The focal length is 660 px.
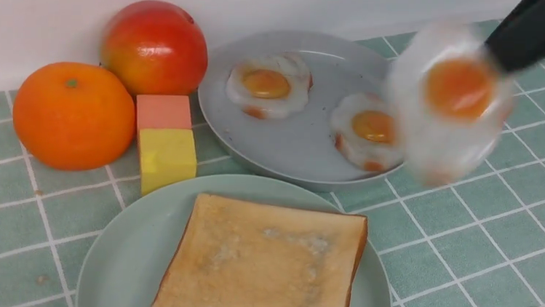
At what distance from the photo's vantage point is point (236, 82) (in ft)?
1.78

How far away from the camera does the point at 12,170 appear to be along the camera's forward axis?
18.14 inches

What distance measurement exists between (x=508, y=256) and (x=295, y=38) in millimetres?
268

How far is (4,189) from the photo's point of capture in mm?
449

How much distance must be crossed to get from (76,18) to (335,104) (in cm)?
21.2

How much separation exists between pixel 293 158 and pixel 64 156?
0.16 metres

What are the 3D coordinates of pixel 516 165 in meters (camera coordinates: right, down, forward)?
(0.198, 0.009, 0.521)

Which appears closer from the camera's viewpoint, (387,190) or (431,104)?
(431,104)

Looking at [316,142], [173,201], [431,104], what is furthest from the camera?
[316,142]

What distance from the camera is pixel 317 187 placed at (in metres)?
0.47

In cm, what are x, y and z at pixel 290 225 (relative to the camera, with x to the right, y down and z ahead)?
(1.1, 4.4, 40.0)

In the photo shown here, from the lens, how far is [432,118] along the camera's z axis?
0.35m

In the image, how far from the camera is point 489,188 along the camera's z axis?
49.8cm

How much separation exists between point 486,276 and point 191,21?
283 millimetres

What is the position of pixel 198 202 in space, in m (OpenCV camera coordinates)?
(-0.045, 0.030, 0.409)

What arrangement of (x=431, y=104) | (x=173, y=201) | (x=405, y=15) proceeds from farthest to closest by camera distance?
(x=405, y=15) → (x=173, y=201) → (x=431, y=104)

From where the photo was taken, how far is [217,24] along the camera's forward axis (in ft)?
1.87

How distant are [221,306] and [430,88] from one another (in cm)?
16.6

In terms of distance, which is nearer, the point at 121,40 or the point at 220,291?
the point at 220,291

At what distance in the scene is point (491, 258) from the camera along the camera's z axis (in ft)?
1.47

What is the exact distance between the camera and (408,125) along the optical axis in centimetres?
36.2

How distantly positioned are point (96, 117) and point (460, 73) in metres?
0.23

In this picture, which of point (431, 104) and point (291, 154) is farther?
point (291, 154)
